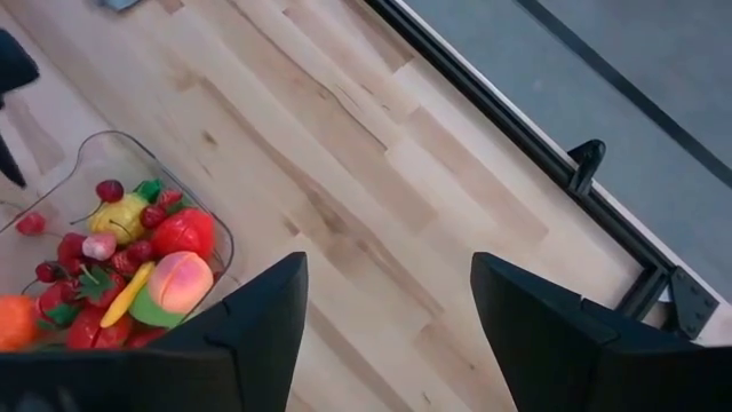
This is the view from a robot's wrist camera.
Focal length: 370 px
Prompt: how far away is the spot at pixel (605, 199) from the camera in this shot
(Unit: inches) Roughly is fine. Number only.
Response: 18

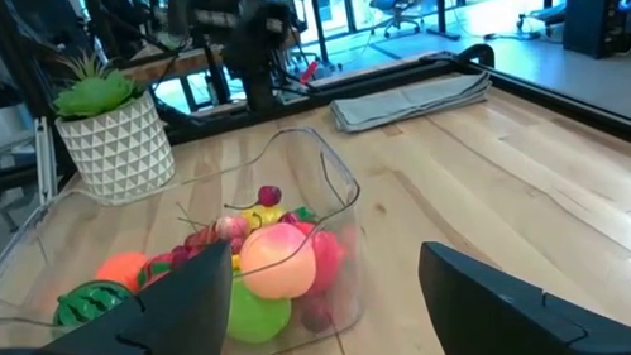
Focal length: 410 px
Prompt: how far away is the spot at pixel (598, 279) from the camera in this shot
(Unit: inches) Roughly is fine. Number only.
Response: 12

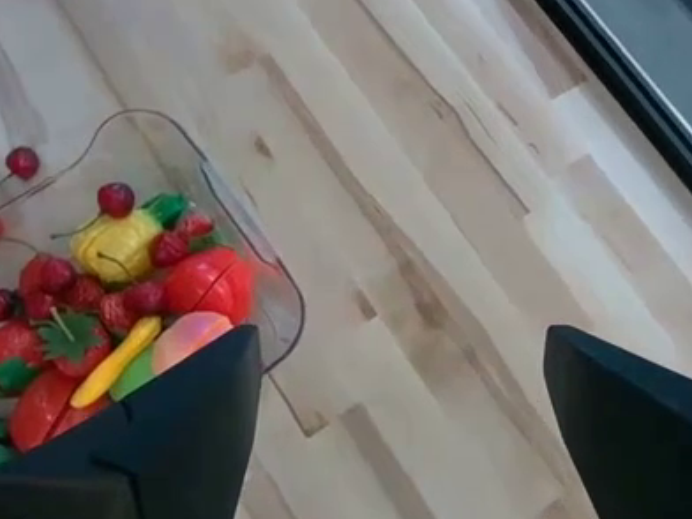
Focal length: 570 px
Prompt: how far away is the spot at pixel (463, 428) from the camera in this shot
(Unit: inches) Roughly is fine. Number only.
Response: 16

